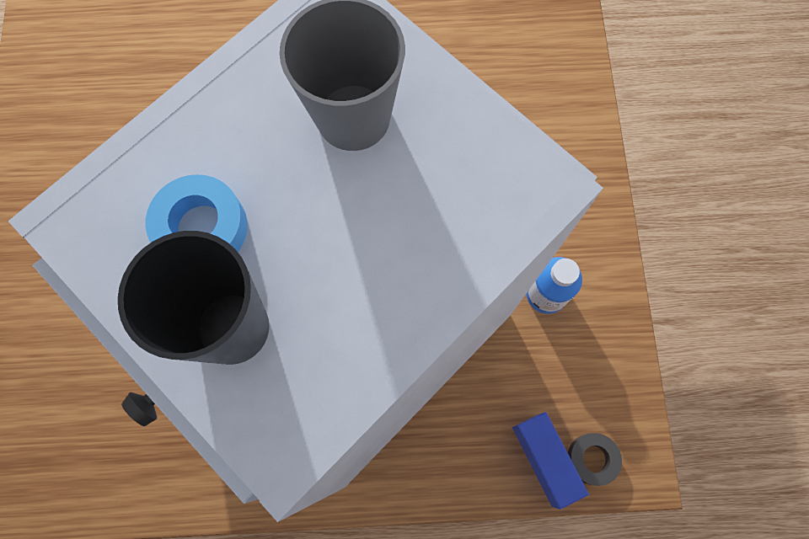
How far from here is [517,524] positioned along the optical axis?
4.483 feet

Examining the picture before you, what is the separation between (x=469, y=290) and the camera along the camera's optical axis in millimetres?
418

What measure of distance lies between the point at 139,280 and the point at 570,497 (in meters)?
0.57

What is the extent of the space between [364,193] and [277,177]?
61 millimetres

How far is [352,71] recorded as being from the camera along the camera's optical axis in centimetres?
44.2

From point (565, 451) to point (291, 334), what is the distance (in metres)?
0.45

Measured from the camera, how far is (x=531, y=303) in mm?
834

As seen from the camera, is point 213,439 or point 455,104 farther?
point 455,104

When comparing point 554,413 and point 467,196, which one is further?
point 554,413

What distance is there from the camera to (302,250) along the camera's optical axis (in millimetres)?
427

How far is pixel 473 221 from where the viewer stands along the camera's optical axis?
432 mm

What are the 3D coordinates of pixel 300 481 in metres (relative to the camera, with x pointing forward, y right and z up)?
(0.387, -0.062, -0.127)

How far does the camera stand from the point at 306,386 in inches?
15.85

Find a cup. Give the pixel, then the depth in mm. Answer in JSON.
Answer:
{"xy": [345, 68], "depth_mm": 439}

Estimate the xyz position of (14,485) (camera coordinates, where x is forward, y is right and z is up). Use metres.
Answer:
(0.784, -0.472, -0.262)

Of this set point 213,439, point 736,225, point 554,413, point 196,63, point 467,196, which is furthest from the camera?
point 736,225

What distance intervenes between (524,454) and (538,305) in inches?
7.24

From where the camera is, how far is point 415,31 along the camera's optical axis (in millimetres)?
473
